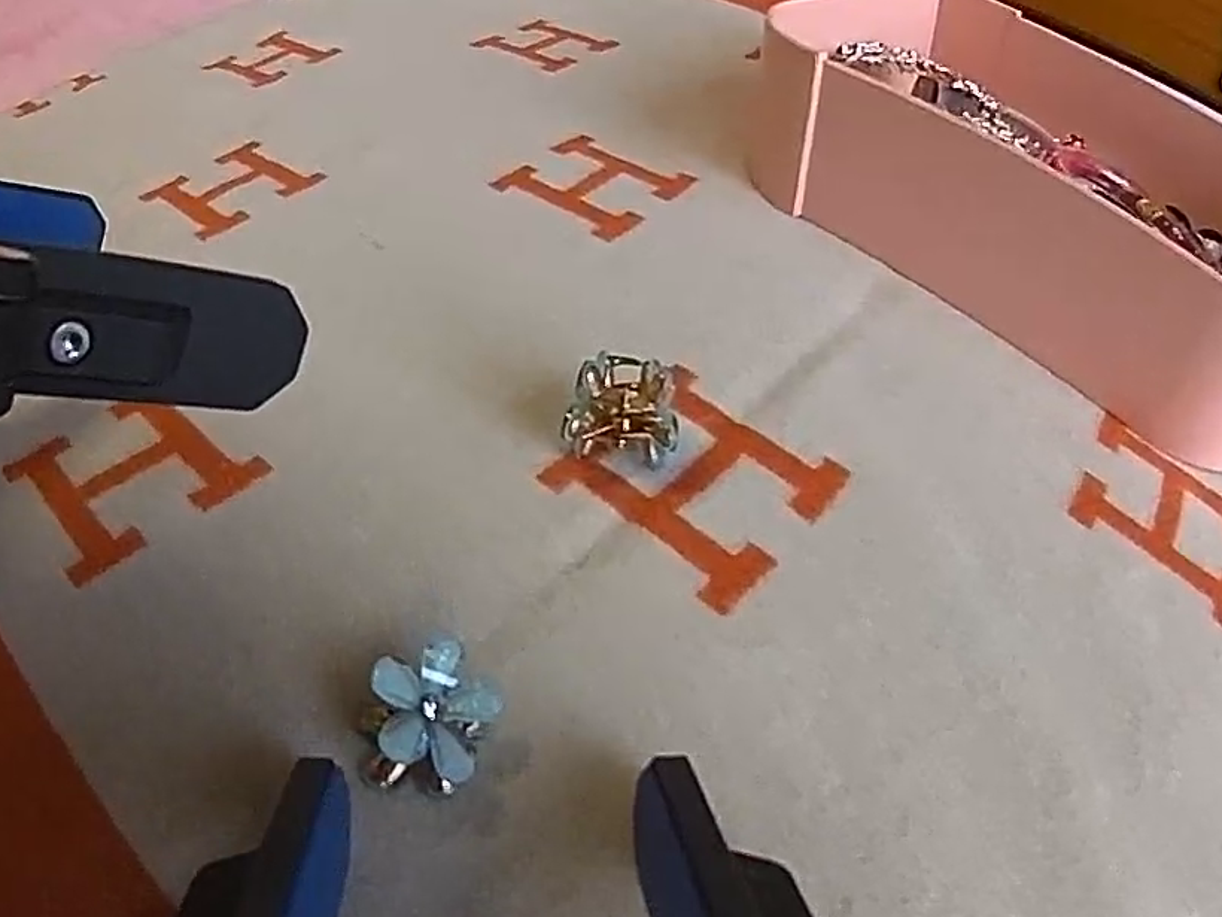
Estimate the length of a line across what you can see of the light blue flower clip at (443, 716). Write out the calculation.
Real size ≈ 1.7 cm
Opposite edges: (381, 713), (494, 719)
Size in the image = √((494 - 381)² + (719 - 713)²) = 113 px
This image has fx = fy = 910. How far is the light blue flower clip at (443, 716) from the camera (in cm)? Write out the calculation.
Distance = focal length × real size / size in the image = 910 × 1.7 / 113 = 13.7 cm
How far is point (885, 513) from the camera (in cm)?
16.1
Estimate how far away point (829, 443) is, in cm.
17.3
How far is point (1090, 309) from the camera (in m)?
0.169
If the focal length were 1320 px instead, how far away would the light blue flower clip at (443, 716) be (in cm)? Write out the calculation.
Distance = focal length × real size / size in the image = 1320 × 1.7 / 113 = 19.9 cm
